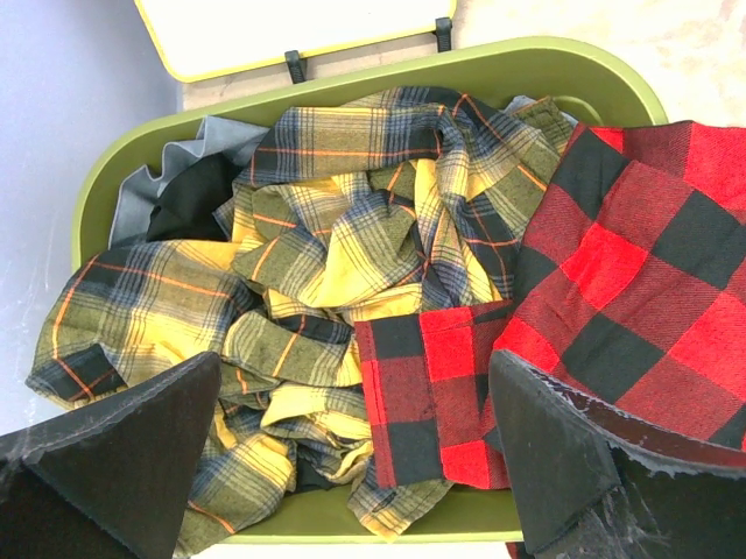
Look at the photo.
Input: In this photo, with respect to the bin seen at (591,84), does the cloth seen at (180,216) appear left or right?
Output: left
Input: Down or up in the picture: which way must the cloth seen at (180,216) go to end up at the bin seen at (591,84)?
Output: up
